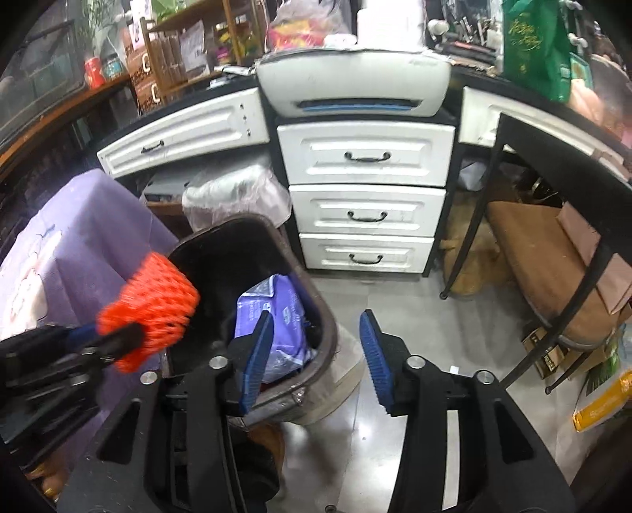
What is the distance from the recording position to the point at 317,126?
0.505 meters

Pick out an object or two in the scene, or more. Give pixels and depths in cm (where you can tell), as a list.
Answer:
- black chair (553, 150)
- purple plastic package (277, 316)
- brown-cushioned seat (545, 253)
- orange net (152, 312)
- printer (356, 83): 38.9 cm

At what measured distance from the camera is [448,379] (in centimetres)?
6.8

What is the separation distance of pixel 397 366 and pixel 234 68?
2.356ft

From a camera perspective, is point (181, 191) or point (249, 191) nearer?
point (249, 191)

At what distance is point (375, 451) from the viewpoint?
1.672ft

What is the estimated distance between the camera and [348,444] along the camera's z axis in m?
0.536

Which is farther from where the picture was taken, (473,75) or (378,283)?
(378,283)

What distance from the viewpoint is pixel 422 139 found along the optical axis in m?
0.483

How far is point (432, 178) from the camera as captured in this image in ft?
1.814

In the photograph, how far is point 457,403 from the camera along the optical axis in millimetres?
62

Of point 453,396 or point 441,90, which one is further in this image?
point 441,90

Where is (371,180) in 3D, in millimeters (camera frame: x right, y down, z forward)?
(143, -193, 594)

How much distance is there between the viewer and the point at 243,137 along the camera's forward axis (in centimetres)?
54.7

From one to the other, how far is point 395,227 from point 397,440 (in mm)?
639

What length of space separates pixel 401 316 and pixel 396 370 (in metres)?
0.780

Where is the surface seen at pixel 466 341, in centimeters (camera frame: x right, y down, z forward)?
(51.4, 29.7, 67.8)

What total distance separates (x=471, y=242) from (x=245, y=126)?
672mm
